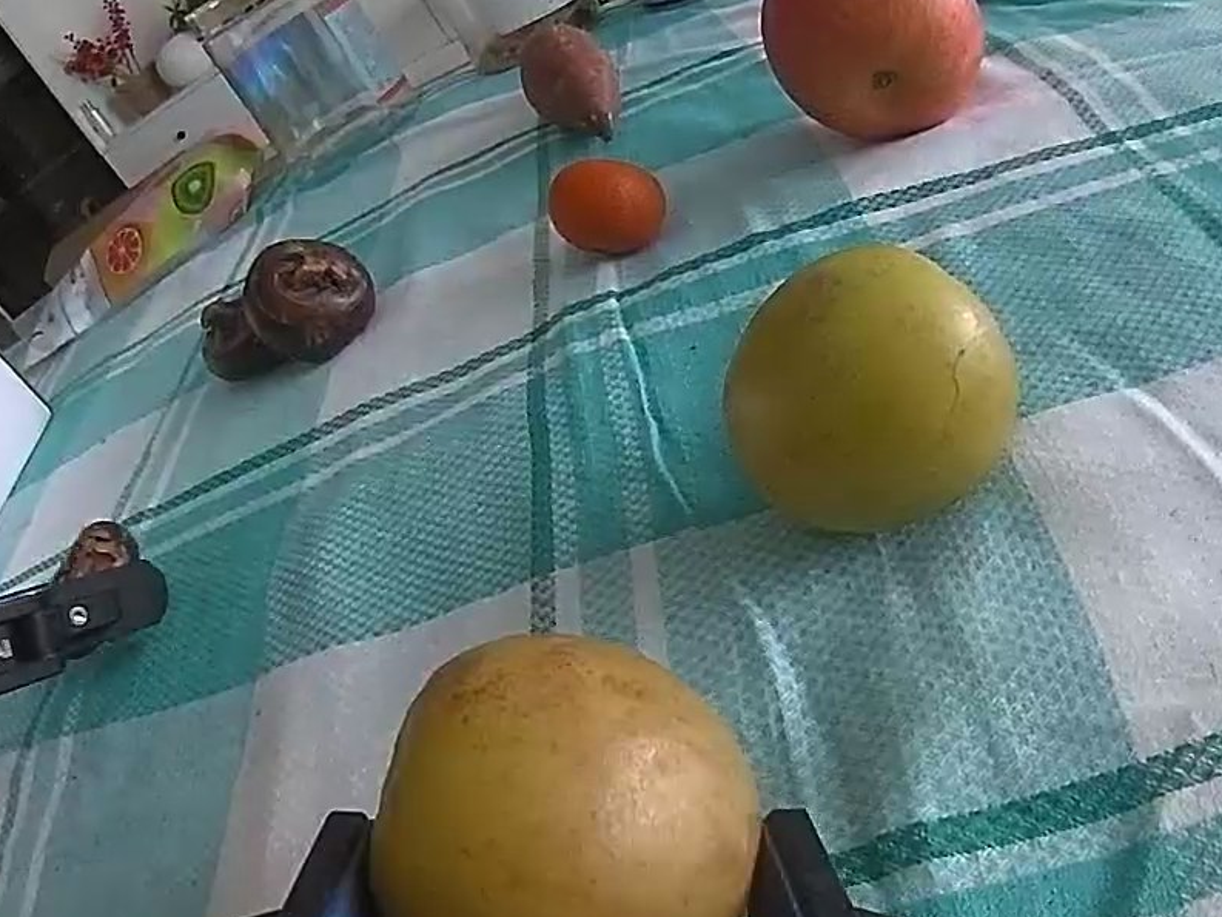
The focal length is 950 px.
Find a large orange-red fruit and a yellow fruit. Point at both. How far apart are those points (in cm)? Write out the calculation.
Large orange-red fruit: pixel (868, 22), depth ≈ 21.6 cm
Yellow fruit: pixel (567, 814), depth ≈ 9.5 cm
Difference across the image ≈ 19.7 cm
Depth difference = 21.6 - 9.5 = 12.1 cm
Straight-line distance = √(difference across the image² + depth difference²) = √(19.7² + 12.1²) = 23.1 cm
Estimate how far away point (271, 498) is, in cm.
27.8
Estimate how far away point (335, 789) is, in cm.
18.8
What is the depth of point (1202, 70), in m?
0.208
